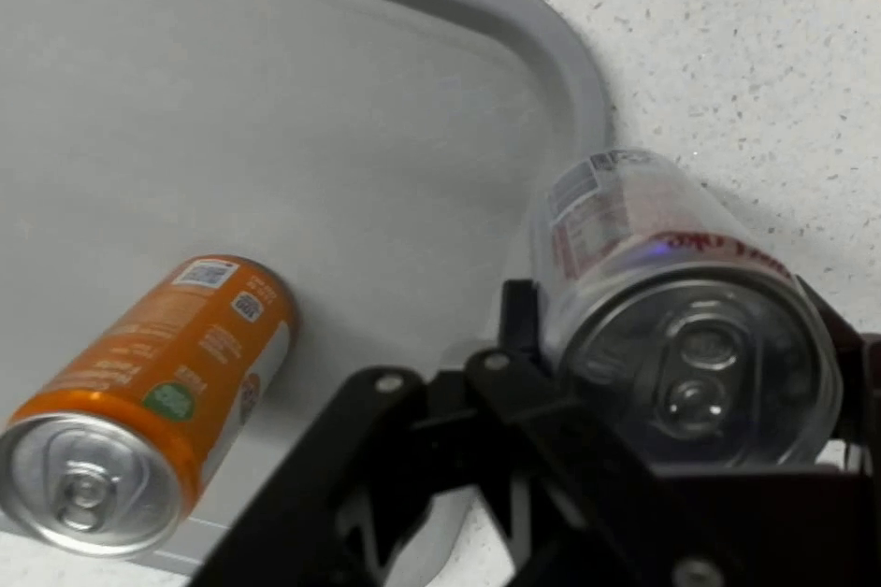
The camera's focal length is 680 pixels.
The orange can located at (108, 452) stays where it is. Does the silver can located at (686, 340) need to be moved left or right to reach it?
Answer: left
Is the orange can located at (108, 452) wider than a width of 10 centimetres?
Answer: no
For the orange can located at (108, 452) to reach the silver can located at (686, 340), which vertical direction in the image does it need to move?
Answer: up
